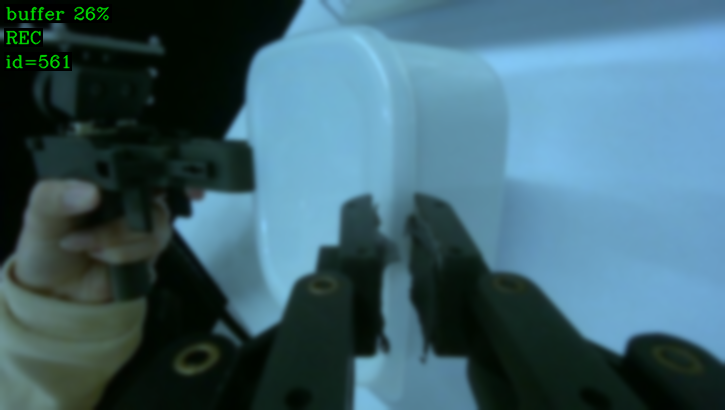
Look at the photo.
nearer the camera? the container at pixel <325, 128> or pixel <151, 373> pixel <151, 373>
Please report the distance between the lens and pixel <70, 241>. 21.3 cm
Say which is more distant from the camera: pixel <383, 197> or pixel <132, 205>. pixel <132, 205>
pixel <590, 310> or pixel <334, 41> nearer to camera pixel <334, 41>
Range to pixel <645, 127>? 15.9 cm
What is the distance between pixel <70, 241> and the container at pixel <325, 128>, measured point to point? 17.7 cm
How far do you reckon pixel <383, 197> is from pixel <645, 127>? 13.0 cm
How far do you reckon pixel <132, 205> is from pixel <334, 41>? 14.2 cm
